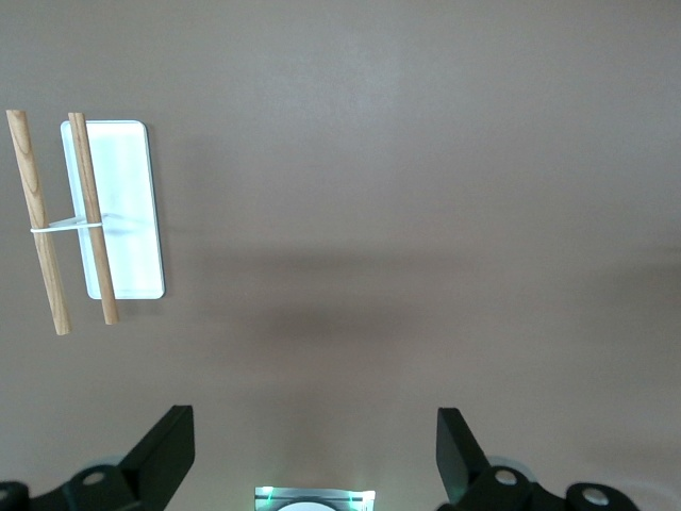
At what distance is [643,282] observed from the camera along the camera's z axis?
0.581m

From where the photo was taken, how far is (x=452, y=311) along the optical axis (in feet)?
1.939

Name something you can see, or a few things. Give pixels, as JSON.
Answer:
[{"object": "rack", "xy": [101, 213]}]

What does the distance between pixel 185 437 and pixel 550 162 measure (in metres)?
0.546

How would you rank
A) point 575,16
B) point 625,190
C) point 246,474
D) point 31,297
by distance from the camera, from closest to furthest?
point 575,16, point 625,190, point 31,297, point 246,474

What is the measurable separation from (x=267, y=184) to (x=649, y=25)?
50.8 cm

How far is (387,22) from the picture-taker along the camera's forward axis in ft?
1.624

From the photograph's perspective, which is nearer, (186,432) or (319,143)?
(186,432)

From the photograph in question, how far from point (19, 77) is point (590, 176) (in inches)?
29.12

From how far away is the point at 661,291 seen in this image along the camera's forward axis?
1.916 ft

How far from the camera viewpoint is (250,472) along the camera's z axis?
66.1 centimetres

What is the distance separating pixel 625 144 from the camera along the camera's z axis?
532 millimetres

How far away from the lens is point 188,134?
52.8cm

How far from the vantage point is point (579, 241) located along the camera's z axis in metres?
0.565

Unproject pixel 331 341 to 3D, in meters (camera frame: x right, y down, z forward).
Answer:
(-0.018, 0.118, 0.602)

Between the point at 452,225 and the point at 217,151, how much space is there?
32.6cm

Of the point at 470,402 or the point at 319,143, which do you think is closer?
the point at 319,143

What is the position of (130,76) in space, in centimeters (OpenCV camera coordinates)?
(-26.6, -22.9, 51.0)
